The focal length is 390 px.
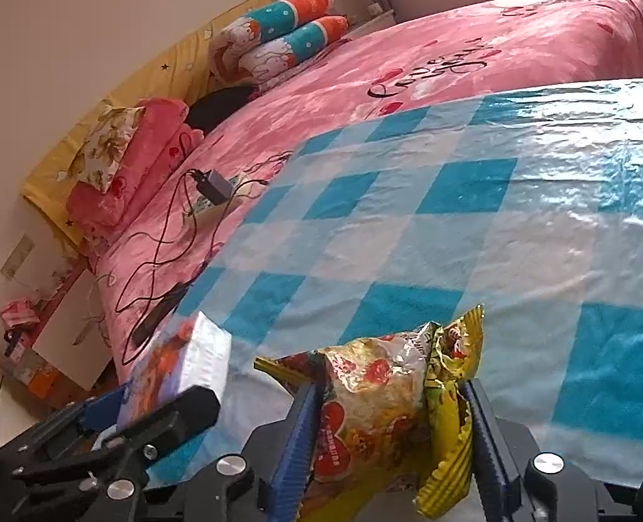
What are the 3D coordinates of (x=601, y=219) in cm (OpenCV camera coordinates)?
(13.3, -2.3, 15.1)

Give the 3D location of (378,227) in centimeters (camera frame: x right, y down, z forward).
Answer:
(3.7, -2.2, 24.9)

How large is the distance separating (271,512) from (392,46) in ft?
4.66

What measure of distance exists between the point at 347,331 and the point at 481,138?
0.17 metres

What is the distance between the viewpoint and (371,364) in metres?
0.11

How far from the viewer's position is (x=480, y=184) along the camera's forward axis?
222 millimetres

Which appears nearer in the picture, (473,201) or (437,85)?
(473,201)

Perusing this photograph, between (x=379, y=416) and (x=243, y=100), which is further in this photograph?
(x=243, y=100)

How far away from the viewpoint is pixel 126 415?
171mm

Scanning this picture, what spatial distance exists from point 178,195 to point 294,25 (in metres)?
1.22

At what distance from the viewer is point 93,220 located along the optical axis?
1521 millimetres

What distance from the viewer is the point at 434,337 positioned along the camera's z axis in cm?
11.7

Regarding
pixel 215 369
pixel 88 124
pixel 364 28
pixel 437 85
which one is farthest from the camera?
pixel 364 28

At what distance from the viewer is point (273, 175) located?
0.78 meters

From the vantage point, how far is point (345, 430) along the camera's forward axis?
97 millimetres

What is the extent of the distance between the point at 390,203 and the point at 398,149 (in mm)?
79

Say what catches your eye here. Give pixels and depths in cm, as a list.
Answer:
- snack wrapper (386, 413): 9.9 cm

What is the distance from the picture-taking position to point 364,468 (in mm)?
95
